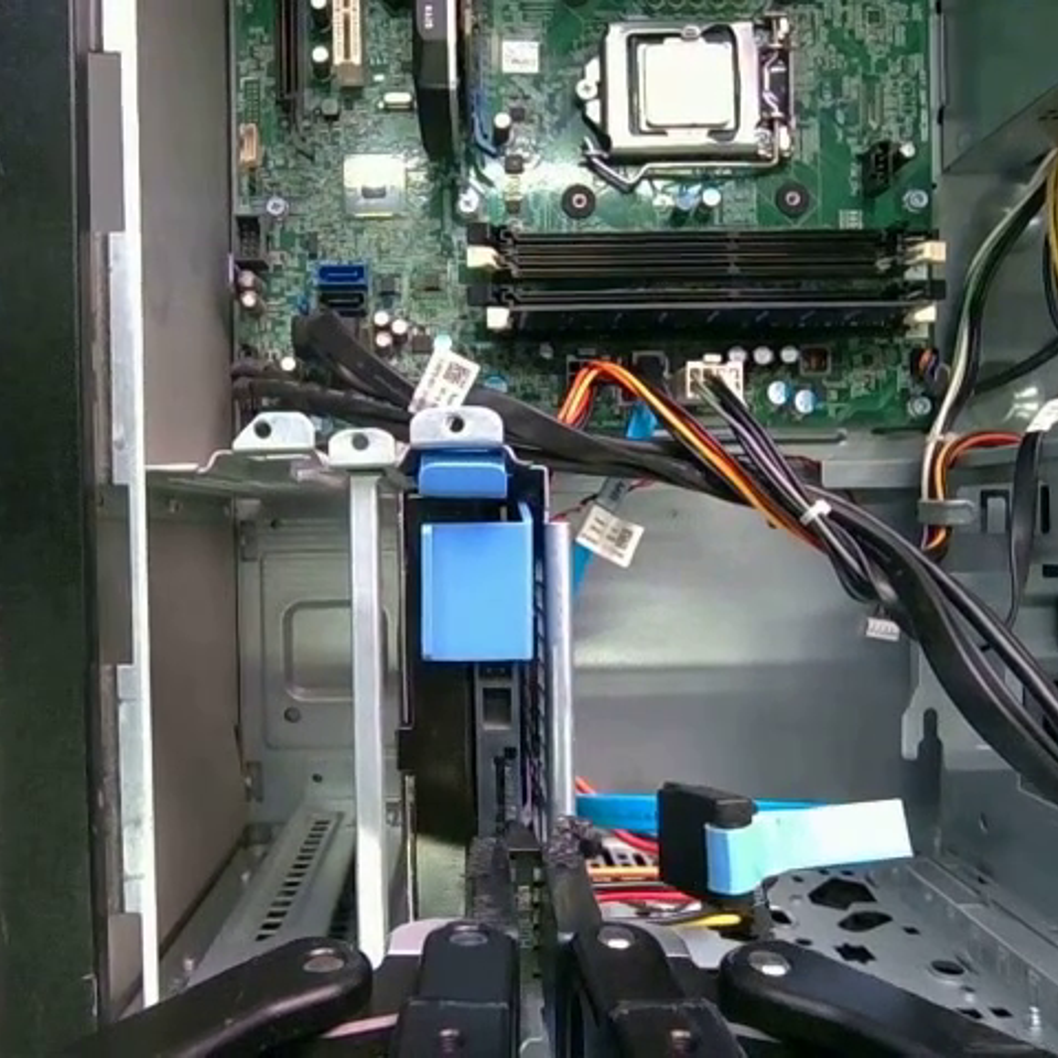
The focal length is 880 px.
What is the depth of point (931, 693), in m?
0.262
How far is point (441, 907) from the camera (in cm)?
16.9
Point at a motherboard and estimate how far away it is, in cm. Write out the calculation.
Location: (677, 188)
Endpoints: (236, 213), (931, 213)
Size in pixels = 931 − 236 = 695 px
Physical size ≈ 24.3 cm
Distance = focal length × physical size ÷ size in pixels = 880 × 24.3 ÷ 695 = 30.8 cm
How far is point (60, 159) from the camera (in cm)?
14.5
